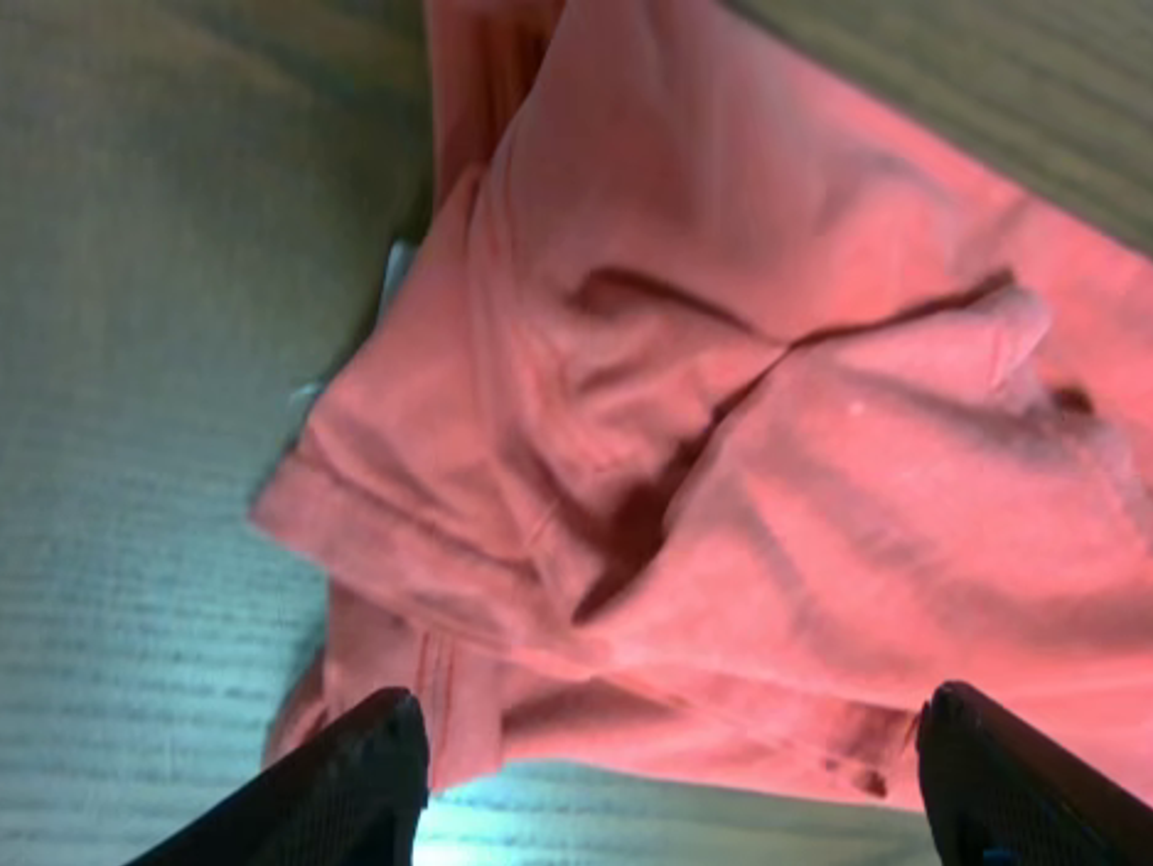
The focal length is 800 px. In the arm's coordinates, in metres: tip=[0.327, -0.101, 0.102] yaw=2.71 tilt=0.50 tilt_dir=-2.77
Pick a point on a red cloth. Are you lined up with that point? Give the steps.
Red cloth: at (785, 444)
Spot straight below the gripper: (524, 551)
Offset right in the image: about 0.064 m
Offset up in the image: about 0.023 m
Image right, in the arm's axes = (cos(yaw), sin(yaw)) = (cos(2.71), sin(2.71)) = (-0.908, 0.418)
Image up, in the arm's axes = (-sin(yaw), cos(yaw)) = (-0.418, -0.908)
Move = offset right * image right + offset up * image up = 0.064 * (-0.908, 0.418) + 0.023 * (-0.418, -0.908) = (-0.068, 0.006) m
Goal = tip + move = (0.327, -0.101) + (-0.068, 0.006) = (0.259, -0.095) m
Length of the move = sqrt((-0.068)^2 + 0.006^2) = 0.068 m
Lined up (within 0.02 m)? 0.068 >= 0.02, so no
